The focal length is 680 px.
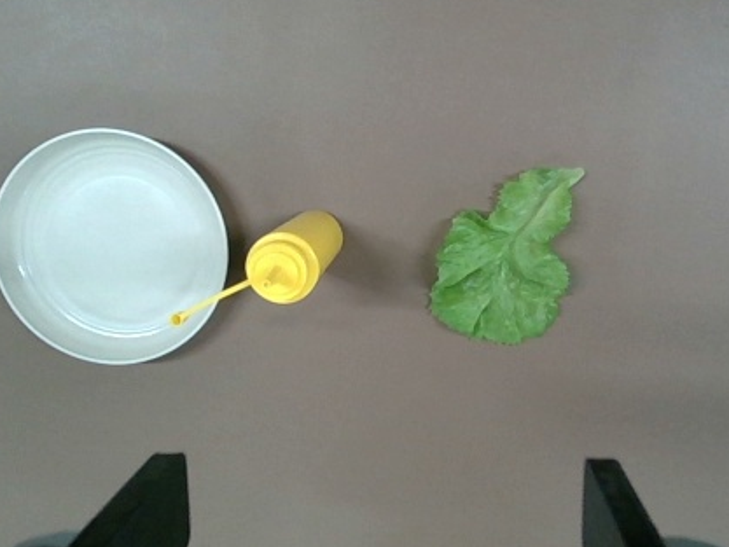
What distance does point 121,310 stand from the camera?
24.13 inches

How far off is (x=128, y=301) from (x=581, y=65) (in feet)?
1.43

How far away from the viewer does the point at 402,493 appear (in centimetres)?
63.0

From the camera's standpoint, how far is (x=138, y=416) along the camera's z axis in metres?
0.64

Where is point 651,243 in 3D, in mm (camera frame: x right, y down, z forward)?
(247, -25, 561)

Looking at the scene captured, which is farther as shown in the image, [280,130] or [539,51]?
[280,130]

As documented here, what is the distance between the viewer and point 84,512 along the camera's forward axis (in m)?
0.66

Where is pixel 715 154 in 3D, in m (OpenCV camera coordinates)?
(0.298, -0.100, 0.540)

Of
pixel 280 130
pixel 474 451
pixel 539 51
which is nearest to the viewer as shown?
pixel 539 51

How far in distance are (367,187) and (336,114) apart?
67 millimetres

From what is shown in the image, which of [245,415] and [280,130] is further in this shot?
[245,415]

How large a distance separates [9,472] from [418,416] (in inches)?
14.88

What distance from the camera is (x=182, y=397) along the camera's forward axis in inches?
24.89

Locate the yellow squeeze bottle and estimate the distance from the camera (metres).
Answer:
(296,257), 0.441 metres

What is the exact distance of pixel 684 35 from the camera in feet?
1.72

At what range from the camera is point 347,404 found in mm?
618

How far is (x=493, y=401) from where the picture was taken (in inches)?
23.77

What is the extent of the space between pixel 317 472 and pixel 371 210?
0.24m
